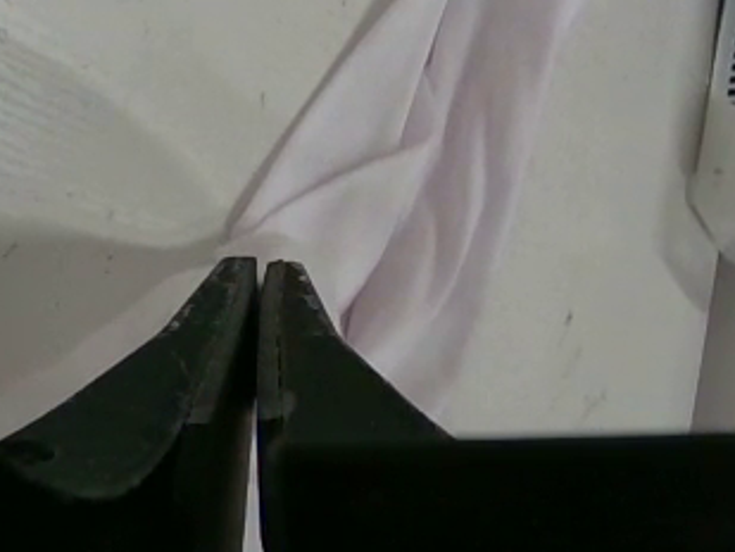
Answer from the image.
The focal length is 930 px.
I wonder if point column 538, row 312 is further away from the camera than point column 450, row 67.
Answer:
Yes.
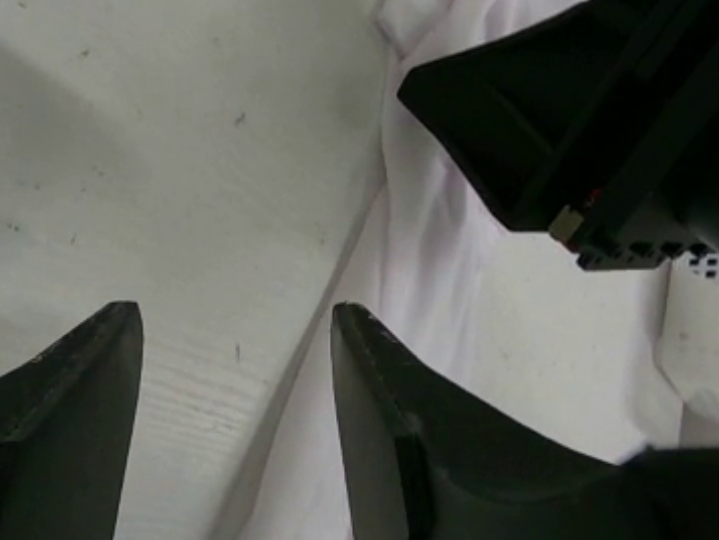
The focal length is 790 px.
I wonder if point column 69, row 363 is further away from the camera than point column 293, row 482.
Answer:
No.
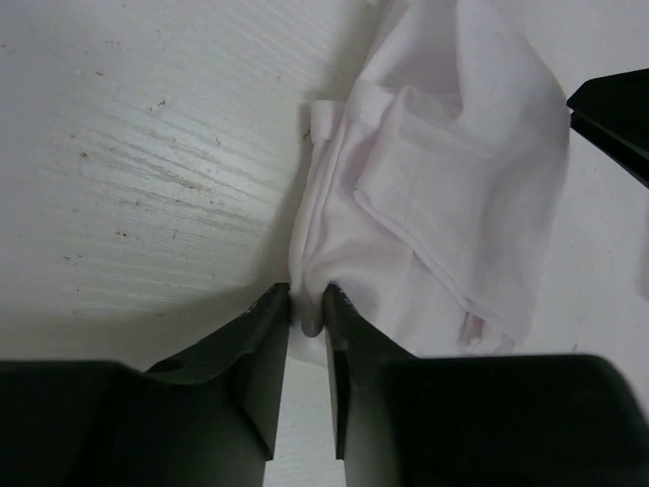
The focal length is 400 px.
I wonder if point column 279, row 224 is further away from the camera than point column 544, row 295.
Answer:
No.
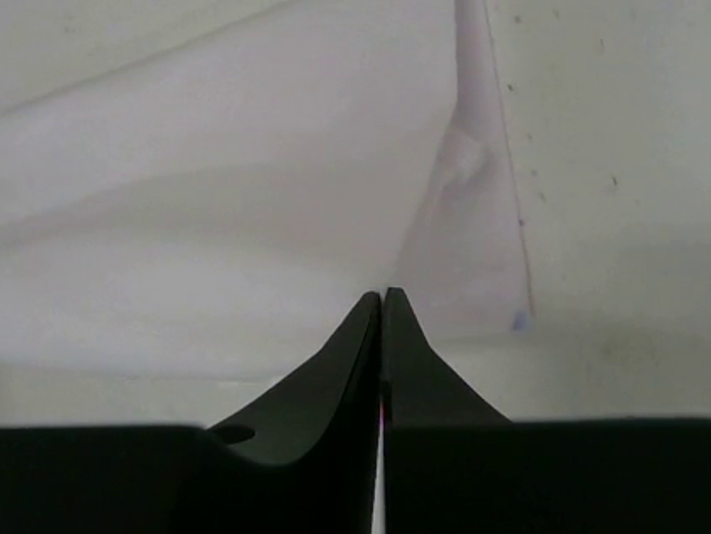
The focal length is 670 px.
I wonder if point column 436, row 130 is further away from the camera than point column 267, row 120.
Answer:
No.
